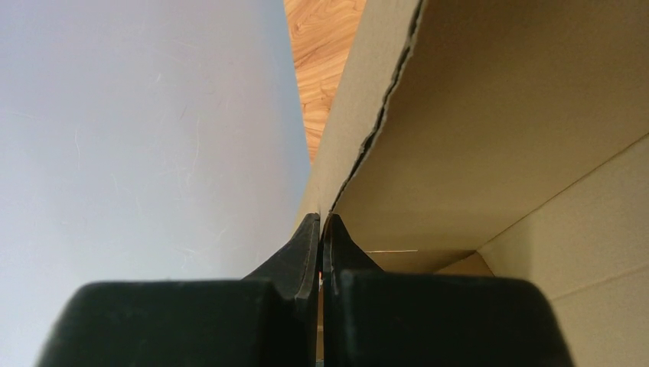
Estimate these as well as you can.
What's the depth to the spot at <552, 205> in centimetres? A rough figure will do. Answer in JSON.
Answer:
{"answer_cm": 24}
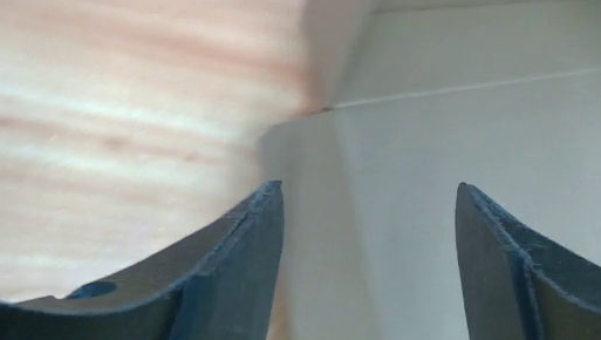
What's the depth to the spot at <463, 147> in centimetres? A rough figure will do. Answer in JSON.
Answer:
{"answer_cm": 30}
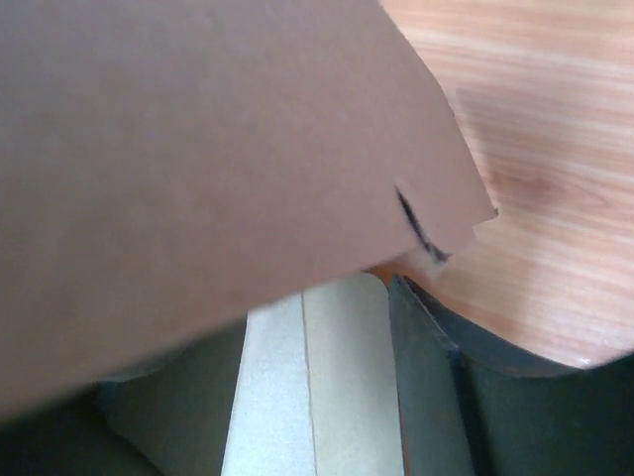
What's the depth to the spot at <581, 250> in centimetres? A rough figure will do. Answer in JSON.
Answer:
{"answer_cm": 16}
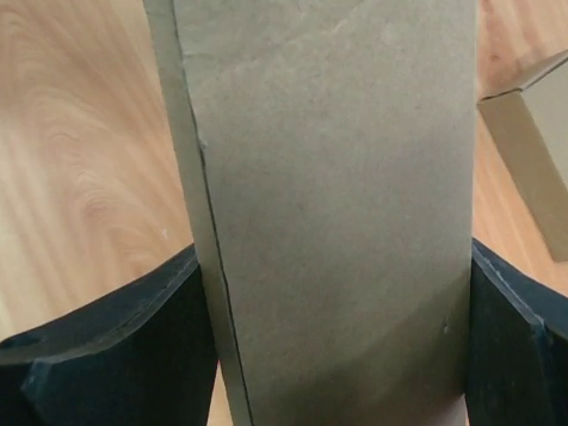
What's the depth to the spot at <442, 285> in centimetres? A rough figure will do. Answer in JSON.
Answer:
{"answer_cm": 11}
